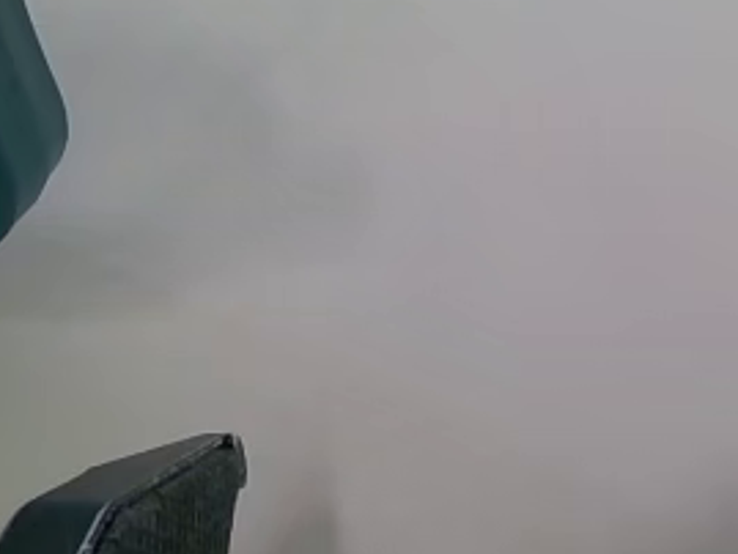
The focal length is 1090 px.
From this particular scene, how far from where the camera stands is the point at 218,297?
0.153m

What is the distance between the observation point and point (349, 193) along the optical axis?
17.0 centimetres

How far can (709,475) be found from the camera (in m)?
0.124

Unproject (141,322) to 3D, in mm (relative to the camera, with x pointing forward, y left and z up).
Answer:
(150, 30, -6)

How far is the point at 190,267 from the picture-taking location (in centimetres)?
15.8

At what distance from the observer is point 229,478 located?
95mm

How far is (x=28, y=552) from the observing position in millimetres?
70

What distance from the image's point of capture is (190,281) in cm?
15.6

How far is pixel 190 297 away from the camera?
15.3 centimetres

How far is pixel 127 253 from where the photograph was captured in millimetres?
161
